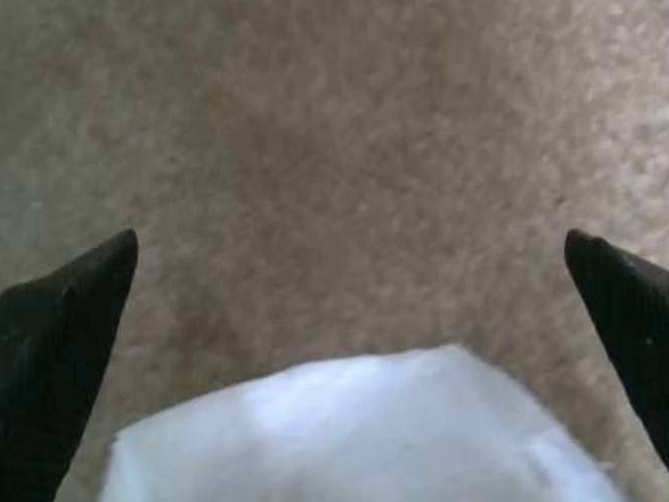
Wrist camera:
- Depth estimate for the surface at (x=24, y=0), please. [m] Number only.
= 0.163
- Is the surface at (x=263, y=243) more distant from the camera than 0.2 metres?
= nope
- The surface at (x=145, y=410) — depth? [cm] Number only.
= 13.0
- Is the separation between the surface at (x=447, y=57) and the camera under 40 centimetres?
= yep
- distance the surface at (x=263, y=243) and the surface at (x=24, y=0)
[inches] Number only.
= 4.2
